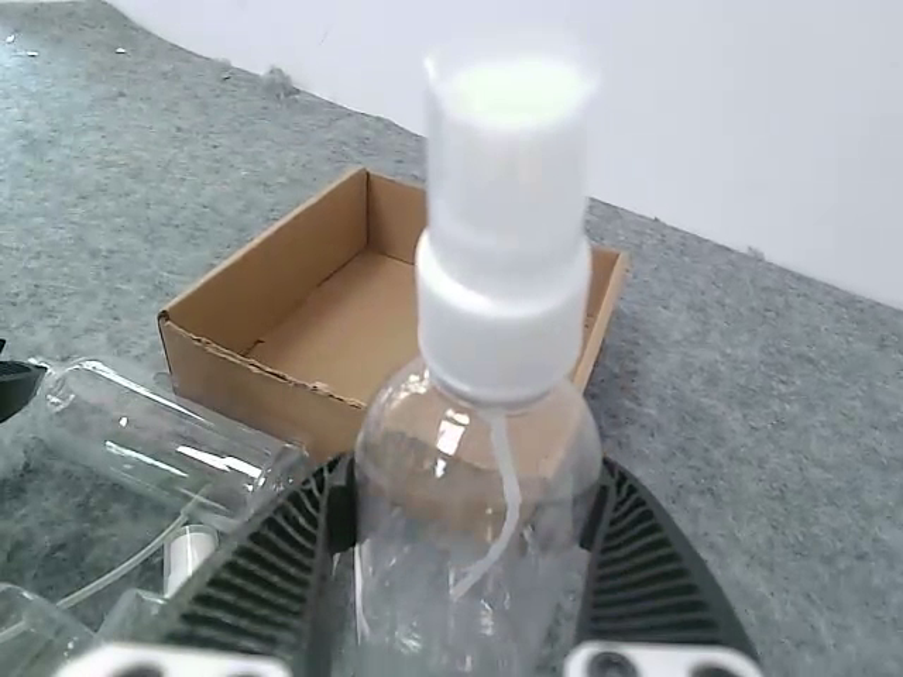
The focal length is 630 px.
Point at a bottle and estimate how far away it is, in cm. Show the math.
Position in the image: (184, 454)
Endpoints: (137, 489), (180, 399)
Size in pixels = sqrt((180 - 137)^2 + (489 - 399)^2) = 100 px
Real size ≈ 3.7 cm
Distance = focal length * real size / size in pixels = 630 * 3.7 / 100 = 23.3 cm
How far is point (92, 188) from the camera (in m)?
0.39
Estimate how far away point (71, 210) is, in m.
0.37
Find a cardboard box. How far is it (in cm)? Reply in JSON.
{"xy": [289, 334], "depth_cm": 31.1}
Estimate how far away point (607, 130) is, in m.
0.44
